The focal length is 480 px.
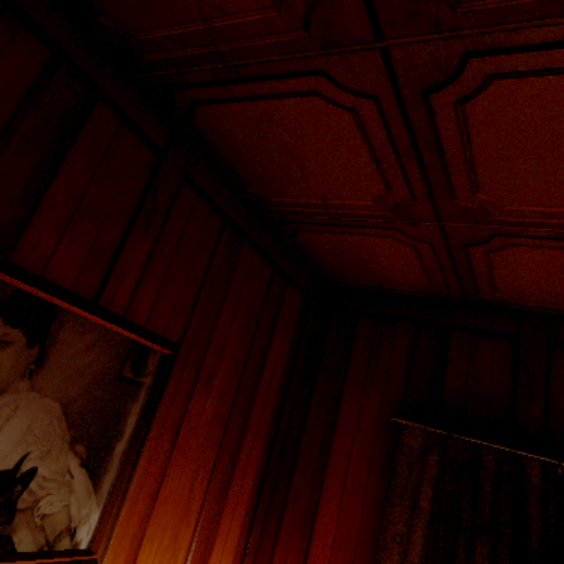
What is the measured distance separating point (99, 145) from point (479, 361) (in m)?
1.87

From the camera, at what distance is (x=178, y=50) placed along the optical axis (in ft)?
3.85

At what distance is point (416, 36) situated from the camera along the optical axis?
3.07 ft

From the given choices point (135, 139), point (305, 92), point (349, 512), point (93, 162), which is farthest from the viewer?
point (349, 512)

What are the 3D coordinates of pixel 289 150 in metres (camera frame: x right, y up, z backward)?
(0.02, 0.43, -1.49)

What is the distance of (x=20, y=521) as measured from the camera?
127 cm

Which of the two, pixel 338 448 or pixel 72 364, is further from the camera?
pixel 338 448

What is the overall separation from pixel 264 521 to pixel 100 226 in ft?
5.60

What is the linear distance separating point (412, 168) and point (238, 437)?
1.36 m

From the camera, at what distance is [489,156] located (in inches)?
49.2

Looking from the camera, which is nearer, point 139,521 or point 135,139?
point 135,139

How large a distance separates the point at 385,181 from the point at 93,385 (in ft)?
3.47

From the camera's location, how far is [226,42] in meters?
1.10

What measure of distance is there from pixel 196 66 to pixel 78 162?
409mm

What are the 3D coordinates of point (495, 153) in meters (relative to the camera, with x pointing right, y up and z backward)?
(0.57, 0.35, -1.23)

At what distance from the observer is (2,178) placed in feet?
3.53

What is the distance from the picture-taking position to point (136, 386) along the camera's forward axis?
1.55 meters

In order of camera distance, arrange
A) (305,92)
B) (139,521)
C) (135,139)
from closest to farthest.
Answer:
1. (305,92)
2. (135,139)
3. (139,521)

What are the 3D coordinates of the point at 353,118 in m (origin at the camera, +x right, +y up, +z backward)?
(0.20, 0.45, -1.25)

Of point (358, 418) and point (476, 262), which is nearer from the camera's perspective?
point (476, 262)

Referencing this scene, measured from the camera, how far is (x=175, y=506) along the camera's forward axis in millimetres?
1831

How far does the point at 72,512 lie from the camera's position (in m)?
1.41

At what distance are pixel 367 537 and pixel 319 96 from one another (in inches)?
73.7
